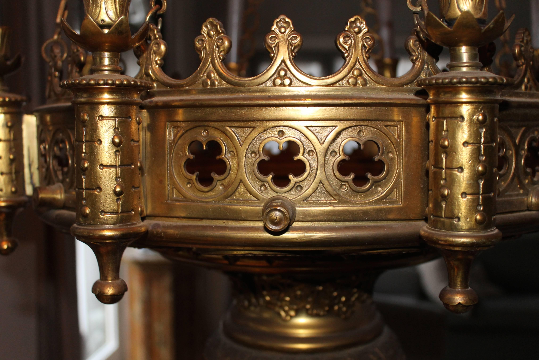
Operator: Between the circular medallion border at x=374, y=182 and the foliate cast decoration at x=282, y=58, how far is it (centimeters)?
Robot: 7.7 cm
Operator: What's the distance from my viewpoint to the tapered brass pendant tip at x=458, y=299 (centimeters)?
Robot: 44.0 cm
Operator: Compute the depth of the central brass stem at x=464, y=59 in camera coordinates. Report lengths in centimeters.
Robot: 43.6 cm
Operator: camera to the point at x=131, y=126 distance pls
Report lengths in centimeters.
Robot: 44.9 cm
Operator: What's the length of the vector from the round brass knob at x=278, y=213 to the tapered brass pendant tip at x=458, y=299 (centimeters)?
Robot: 9.7 cm
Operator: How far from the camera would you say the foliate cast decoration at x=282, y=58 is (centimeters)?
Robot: 45.5 cm
